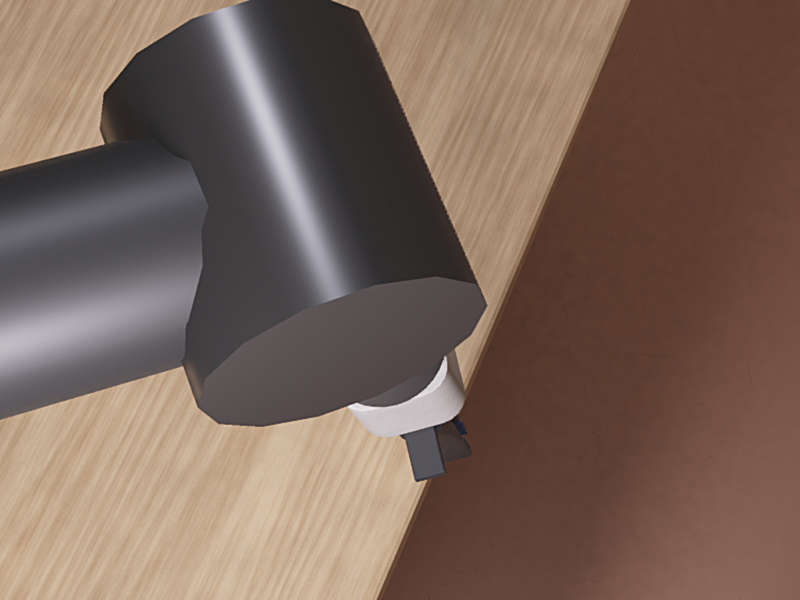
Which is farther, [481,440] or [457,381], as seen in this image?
[481,440]

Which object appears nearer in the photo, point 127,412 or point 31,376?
point 31,376

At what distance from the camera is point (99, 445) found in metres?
0.959

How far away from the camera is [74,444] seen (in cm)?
96.0

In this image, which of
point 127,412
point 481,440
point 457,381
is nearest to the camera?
point 457,381

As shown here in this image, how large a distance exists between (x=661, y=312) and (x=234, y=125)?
1253 millimetres

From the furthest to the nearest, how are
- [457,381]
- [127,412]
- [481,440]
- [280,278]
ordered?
1. [481,440]
2. [127,412]
3. [457,381]
4. [280,278]

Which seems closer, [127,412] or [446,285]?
[446,285]

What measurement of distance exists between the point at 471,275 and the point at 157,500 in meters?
0.465

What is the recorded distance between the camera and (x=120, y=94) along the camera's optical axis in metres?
0.541

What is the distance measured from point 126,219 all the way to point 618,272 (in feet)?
4.174

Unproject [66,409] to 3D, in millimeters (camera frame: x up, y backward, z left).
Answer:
(-60, -967, 183)

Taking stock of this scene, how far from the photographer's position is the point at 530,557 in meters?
1.632

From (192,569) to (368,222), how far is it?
1.538ft

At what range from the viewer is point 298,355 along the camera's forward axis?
1.712ft

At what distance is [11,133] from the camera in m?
1.034

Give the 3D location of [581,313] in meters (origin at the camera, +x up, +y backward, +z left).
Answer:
(-0.013, -1.728, -0.178)

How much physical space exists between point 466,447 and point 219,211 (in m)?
0.337

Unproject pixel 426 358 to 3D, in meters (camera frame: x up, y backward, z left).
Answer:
(-0.019, -0.565, -0.008)

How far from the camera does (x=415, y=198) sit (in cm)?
52.2

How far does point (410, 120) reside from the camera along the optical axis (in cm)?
104.0

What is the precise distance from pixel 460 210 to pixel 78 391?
0.513m

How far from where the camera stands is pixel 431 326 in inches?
21.28
